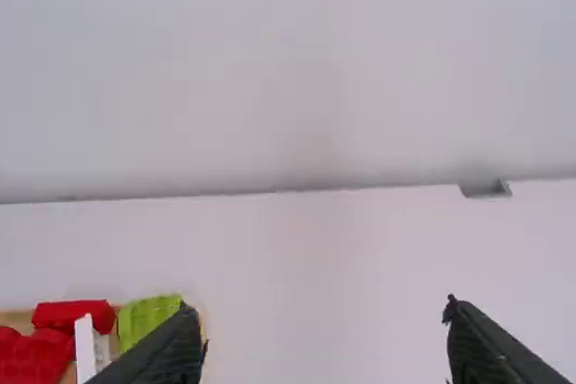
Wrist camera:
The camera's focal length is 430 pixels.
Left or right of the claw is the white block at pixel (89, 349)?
Left.
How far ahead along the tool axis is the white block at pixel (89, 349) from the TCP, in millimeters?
187 mm.
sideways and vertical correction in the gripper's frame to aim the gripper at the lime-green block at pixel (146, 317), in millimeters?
Left 165 mm, down 225 mm.
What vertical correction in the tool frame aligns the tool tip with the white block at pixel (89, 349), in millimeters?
Down 221 mm.
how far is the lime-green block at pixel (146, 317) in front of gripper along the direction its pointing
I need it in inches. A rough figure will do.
9 in.
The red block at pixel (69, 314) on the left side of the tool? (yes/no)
Yes.
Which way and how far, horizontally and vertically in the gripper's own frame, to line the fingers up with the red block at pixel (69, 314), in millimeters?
Left 236 mm, down 221 mm.
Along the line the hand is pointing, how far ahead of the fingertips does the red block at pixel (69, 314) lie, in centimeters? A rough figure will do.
23 cm.
